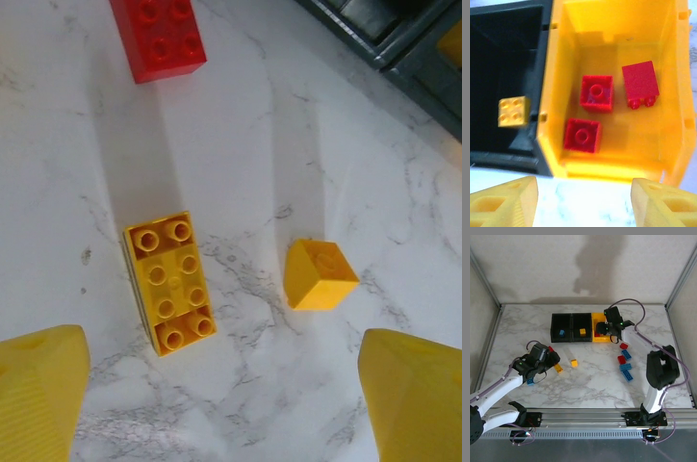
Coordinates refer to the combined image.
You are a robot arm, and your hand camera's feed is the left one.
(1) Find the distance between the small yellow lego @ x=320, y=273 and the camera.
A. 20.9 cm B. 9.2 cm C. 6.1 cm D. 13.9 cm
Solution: A. 20.9 cm
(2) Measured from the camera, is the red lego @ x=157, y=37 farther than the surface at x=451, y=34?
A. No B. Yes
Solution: A. No
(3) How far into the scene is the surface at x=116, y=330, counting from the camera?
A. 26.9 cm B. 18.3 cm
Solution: B. 18.3 cm
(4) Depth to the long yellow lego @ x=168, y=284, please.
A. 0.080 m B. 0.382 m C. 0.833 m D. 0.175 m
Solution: D. 0.175 m
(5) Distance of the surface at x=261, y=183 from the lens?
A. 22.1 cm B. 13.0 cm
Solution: A. 22.1 cm
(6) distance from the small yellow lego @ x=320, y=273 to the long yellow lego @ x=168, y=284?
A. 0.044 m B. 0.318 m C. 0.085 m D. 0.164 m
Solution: C. 0.085 m
